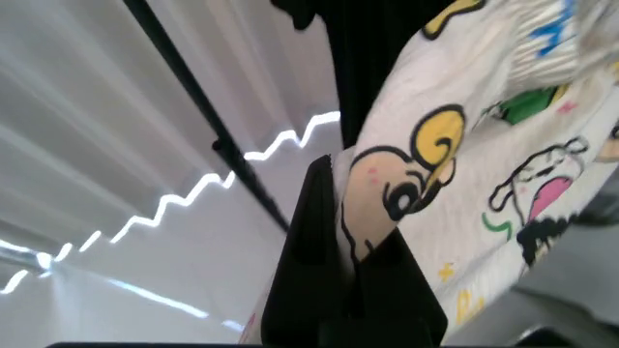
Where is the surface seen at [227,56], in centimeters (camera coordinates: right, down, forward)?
(-25.5, -37.7, 98.6)

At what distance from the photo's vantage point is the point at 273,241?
1215 mm

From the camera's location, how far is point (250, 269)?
1159mm

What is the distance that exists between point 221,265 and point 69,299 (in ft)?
2.067

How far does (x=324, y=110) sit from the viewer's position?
1449 mm

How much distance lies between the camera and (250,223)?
1264 millimetres

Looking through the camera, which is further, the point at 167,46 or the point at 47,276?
the point at 47,276

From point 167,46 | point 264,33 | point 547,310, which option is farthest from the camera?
point 264,33

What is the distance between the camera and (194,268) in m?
1.194

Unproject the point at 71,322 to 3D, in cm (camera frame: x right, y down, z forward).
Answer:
(-89.4, 55.3, 116.2)

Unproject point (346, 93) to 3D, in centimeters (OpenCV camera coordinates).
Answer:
(8.2, -17.7, 67.4)

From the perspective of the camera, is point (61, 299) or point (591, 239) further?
point (61, 299)

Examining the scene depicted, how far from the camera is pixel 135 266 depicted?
124.0cm

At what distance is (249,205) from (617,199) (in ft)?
3.678

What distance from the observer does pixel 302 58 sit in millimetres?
1193

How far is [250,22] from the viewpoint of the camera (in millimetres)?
935

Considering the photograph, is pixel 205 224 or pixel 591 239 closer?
pixel 591 239

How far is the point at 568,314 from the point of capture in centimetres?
68.3

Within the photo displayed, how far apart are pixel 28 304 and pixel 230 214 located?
86.9cm

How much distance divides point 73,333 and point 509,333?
1.402 metres

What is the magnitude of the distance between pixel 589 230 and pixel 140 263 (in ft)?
4.835

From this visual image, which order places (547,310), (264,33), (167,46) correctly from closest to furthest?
(167,46) → (547,310) → (264,33)

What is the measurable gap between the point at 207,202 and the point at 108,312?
0.540 meters
